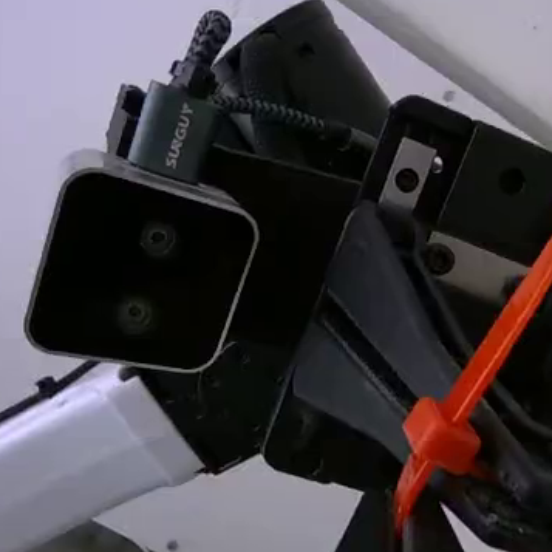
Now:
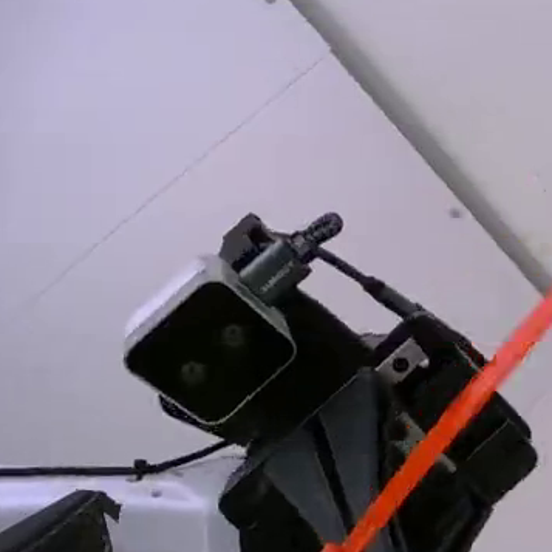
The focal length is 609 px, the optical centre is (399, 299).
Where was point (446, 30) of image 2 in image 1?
out of view
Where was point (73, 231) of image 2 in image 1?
hidden
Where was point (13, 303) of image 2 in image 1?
hidden
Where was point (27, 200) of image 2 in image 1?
[20, 201]
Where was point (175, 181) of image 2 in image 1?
hidden
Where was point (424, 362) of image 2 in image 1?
moved
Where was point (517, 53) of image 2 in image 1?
out of view
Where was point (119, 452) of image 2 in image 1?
hidden
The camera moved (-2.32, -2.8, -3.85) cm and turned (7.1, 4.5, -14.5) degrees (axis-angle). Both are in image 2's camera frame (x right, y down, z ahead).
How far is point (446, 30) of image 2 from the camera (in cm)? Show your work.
In image 1: out of view, so can't triangulate
Depth ≈ 71.8 cm
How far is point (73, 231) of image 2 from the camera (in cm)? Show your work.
In image 1: hidden, so can't triangulate
Depth ≈ 81.6 cm
